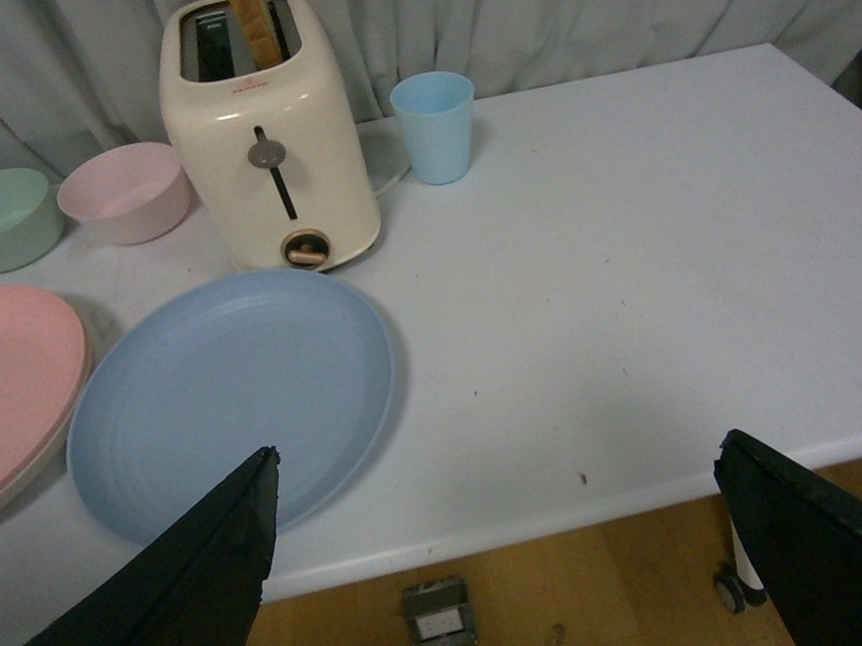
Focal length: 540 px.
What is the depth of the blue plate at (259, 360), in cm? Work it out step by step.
True size ≈ 21.5 cm
Edge pixels: (73, 420), (392, 388)
Size in the image = sqrt((392 - 73)^2 + (420 - 388)^2) = 321 px
Distance from the camera = focal length * true size / size in the image = 540 * 21.5 / 321 = 36.2 cm
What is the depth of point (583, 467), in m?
0.33
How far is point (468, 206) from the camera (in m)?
0.49
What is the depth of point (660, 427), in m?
0.34
